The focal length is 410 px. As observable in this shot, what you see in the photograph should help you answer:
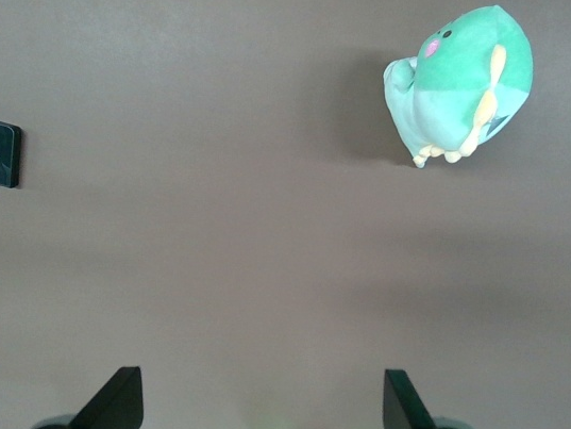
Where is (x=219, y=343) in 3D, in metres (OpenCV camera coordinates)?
(-0.101, 0.197, 0.623)

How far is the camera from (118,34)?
0.534 m

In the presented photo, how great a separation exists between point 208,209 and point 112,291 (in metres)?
0.198

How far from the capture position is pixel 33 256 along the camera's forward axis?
1.992 ft

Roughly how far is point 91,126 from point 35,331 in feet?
1.098

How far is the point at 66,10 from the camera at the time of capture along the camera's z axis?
53.1 centimetres

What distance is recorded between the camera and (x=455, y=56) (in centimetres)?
36.4

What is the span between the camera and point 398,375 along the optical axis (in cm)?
13.6

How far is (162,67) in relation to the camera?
1.772 ft

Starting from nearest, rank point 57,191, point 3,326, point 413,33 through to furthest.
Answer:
point 413,33
point 57,191
point 3,326

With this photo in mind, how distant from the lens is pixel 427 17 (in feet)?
1.675

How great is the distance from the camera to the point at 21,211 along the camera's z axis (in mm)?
593

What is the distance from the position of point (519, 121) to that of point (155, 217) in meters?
0.507

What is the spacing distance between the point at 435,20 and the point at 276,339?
48.3cm

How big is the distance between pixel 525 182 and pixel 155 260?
527 millimetres

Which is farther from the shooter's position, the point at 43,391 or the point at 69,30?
the point at 43,391

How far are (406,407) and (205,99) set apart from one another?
496 millimetres

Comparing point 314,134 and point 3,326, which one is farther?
point 3,326

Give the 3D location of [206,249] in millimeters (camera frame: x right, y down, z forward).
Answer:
(-113, 51, 592)

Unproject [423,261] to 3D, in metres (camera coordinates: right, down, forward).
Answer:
(0.196, 0.067, 0.578)

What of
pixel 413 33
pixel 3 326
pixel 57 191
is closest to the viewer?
pixel 413 33

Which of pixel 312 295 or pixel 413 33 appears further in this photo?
pixel 312 295

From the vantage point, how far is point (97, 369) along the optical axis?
64.5 centimetres
